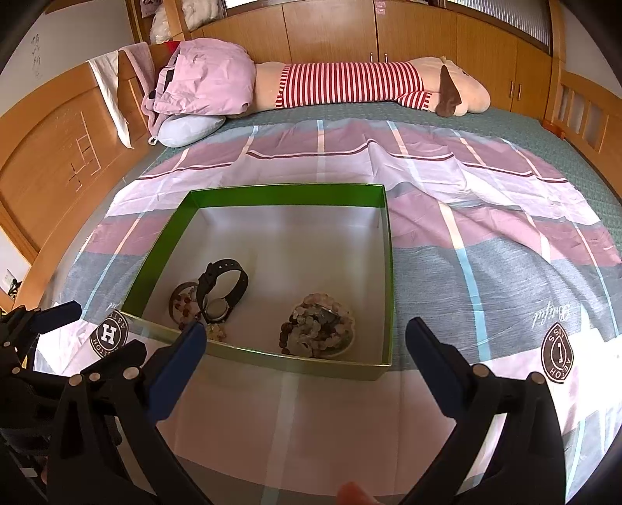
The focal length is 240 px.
Operator: Determine whether the point at x=407, y=269 or the striped plush toy at x=350, y=83 is closer to the camera.
Robot: the point at x=407, y=269
Operator: i need the depth for the green box at x=283, y=192
Answer in mm.
Robot: 297 mm
Operator: How far is the black watch at x=221, y=289 from the green box at x=283, y=192, in mm?
Robot: 147 mm
